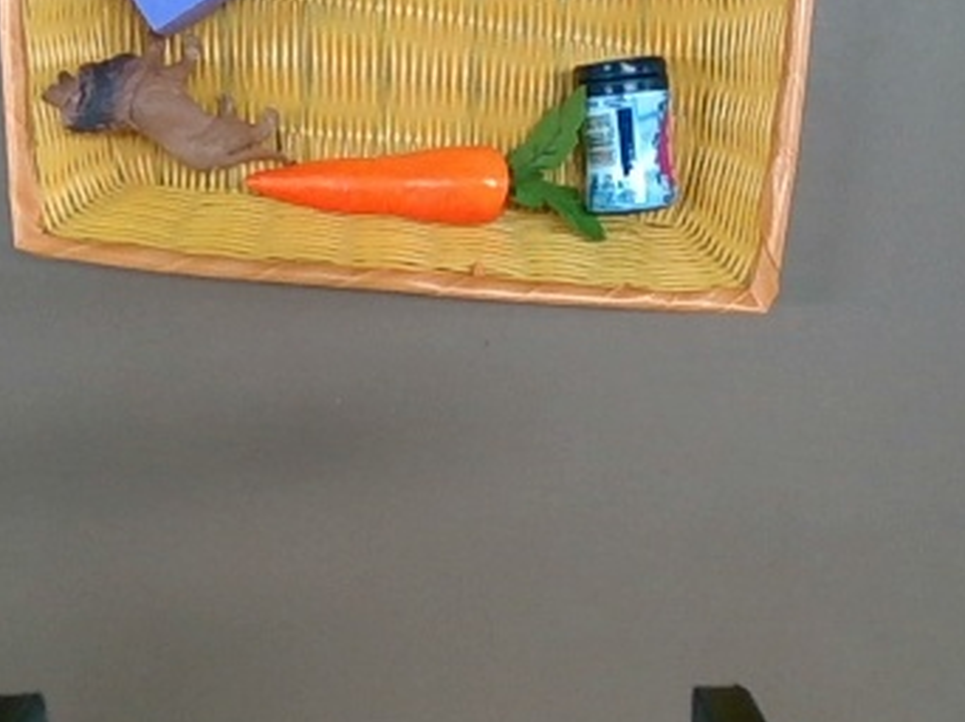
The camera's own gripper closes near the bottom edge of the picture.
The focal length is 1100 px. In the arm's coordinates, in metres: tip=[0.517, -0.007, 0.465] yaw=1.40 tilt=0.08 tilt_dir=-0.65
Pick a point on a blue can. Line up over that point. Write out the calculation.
Blue can: at (630, 176)
Going straight down, the gripper lands at: (445, 280)
Gap right in the image ≈ 0.096 m
Gap up in the image ≈ 0.052 m
Image right, in the arm's axes = (cos(yaw), sin(yaw)) = (cos(1.40), sin(1.40)) = (0.170, 0.985)
Image up, in the arm's axes = (-sin(yaw), cos(yaw)) = (-0.985, 0.170)
Move = gap right × image right + gap up × image up = 0.096 × (0.170, 0.985) + 0.052 × (-0.985, 0.170) = (-0.035, 0.103) m
Target = tip + move = (0.517, -0.007) + (-0.035, 0.103) = (0.482, 0.096) m
Length of the move = √((-0.035)² + 0.103²) = 0.109 m
Lined up already (within 0.02 m)? 0.109 ≥ 0.02, so no
